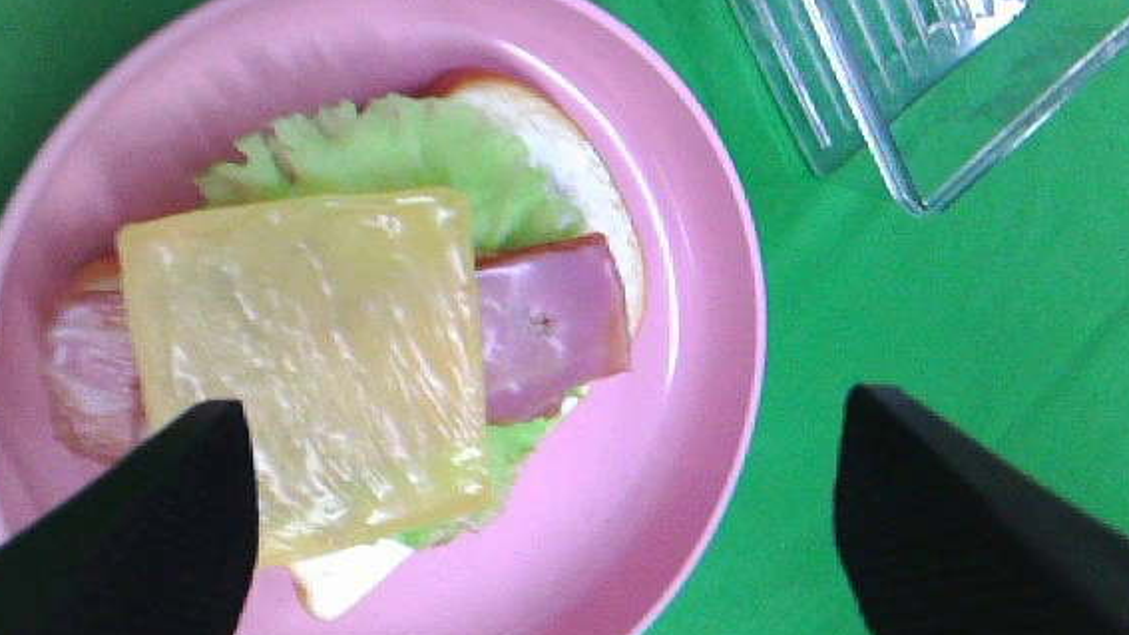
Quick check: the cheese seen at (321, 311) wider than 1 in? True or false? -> True
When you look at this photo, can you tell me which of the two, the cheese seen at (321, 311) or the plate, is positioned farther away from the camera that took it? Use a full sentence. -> Of the cheese seen at (321, 311) and the plate, the camera is farther from the plate.
